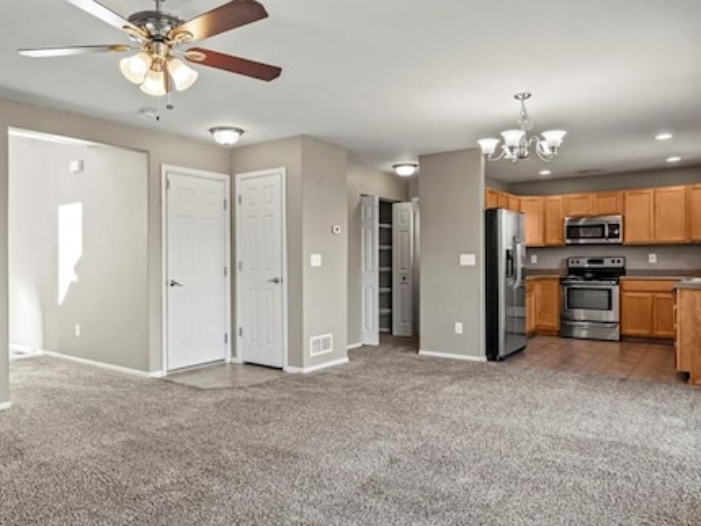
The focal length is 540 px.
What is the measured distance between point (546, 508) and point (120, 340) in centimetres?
428

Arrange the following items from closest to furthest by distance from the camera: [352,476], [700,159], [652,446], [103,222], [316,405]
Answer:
[352,476], [652,446], [316,405], [103,222], [700,159]

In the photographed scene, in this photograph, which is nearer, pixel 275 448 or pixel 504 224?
pixel 275 448

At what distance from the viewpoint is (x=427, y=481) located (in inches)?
113

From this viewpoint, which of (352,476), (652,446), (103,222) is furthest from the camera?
(103,222)

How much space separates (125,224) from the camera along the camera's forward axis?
5.29 m

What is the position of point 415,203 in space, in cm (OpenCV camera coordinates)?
(95, -90, 824)

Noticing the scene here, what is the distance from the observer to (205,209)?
573 centimetres

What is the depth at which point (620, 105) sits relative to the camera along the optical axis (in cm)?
474

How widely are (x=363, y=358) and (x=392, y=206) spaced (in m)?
2.80

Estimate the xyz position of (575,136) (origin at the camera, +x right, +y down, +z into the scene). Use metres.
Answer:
(2.33, -1.33, 5.94)

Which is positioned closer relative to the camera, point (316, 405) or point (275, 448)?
point (275, 448)

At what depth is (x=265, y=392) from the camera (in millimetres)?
4633

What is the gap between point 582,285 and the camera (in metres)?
8.22

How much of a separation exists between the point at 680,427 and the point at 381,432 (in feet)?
6.70

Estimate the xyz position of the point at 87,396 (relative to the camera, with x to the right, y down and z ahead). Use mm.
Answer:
(-2223, 1125, 4389)

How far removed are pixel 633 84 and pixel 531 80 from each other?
0.78 metres

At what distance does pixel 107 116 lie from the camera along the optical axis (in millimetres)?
4613

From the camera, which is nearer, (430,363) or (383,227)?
(430,363)

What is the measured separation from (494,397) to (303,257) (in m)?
2.22

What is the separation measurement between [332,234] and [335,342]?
1197 mm

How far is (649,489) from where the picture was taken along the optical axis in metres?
2.89

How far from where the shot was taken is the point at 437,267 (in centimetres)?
658
